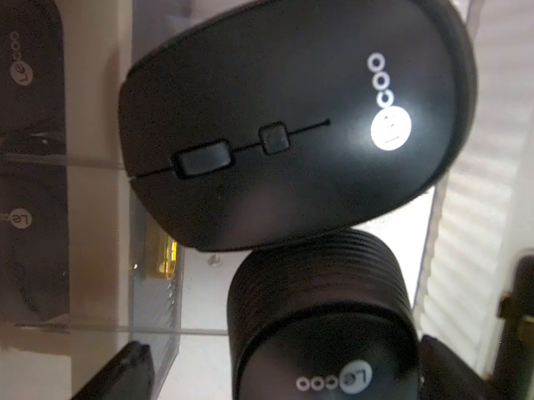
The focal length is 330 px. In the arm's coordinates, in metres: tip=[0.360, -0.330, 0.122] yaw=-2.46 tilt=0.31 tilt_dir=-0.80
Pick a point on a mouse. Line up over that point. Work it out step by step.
Mouse: at (323, 375)
Where the gripper would land: (281, 360)
Error right in the picture ≈ 0.012 m
Error up in the picture ≈ -0.002 m
Picture right, in the arm's axes = (cos(yaw), sin(yaw)) = (cos(-2.46), sin(-2.46)) = (-0.777, -0.630)
Picture up, in the arm's axes = (-sin(yaw), cos(yaw)) = (0.630, -0.777)
Move = error right * picture right + error up * picture up = 0.012 * (-0.777, -0.630) + (-0.002) * (0.630, -0.777) = (-0.011, -0.006) m
New position = tip + move = (0.360, -0.330) + (-0.011, -0.006) = (0.349, -0.336) m
Length of the move = sqrt((-0.011)^2 + (-0.006)^2) = 0.013 m
Lined up to begin with (within 0.02 m)? 0.013 < 0.02, so yes
